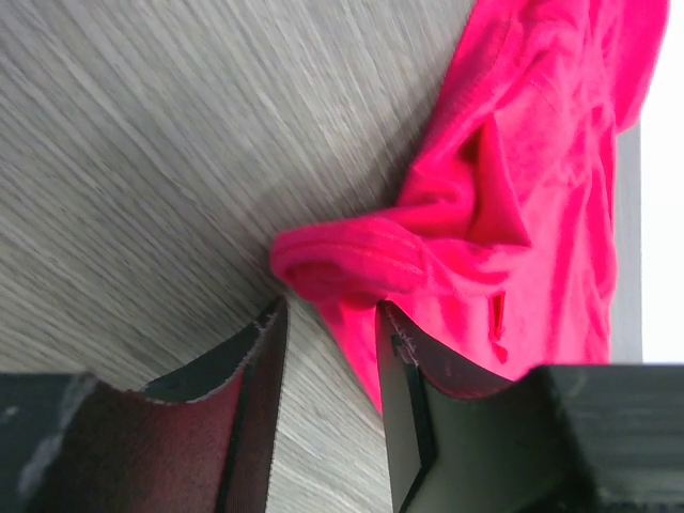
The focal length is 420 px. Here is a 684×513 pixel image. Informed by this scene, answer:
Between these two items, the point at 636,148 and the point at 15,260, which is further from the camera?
the point at 636,148

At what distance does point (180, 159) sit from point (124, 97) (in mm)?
20

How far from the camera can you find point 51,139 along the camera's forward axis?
96mm

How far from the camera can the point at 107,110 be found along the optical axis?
0.102 m

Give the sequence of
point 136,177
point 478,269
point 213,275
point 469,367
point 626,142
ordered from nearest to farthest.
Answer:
1. point 469,367
2. point 136,177
3. point 213,275
4. point 478,269
5. point 626,142

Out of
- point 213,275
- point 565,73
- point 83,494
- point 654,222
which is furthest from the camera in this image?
point 654,222

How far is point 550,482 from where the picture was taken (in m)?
0.038

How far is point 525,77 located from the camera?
0.188 m

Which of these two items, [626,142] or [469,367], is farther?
[626,142]

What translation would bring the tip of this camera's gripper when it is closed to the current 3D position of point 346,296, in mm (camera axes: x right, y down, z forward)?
(5, -5, 3)

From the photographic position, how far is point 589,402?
3.3 cm

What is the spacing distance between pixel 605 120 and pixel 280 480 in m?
0.323

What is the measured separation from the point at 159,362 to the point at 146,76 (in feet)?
0.260

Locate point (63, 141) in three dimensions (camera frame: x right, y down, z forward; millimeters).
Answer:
(-66, -27, 97)

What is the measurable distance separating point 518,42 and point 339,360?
165 mm

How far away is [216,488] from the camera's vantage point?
2.66 inches

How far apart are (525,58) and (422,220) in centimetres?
9.2

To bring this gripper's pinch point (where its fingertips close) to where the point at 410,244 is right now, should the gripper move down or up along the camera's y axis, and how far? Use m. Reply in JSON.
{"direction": "up", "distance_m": 0.023}

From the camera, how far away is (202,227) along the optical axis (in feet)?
0.410

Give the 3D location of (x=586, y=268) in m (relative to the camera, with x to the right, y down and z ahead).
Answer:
(0.199, 0.008, 0.341)

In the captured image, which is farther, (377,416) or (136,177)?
(377,416)

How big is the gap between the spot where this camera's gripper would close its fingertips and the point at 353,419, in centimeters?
7.1

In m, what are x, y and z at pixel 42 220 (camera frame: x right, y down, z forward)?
(-0.070, -0.009, 0.097)

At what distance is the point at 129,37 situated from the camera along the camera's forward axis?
0.103 metres

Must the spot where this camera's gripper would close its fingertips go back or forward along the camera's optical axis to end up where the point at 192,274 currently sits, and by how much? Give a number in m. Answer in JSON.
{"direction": "back", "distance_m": 0.024}

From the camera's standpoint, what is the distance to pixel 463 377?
0.258 ft

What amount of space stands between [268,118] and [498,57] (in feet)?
0.377
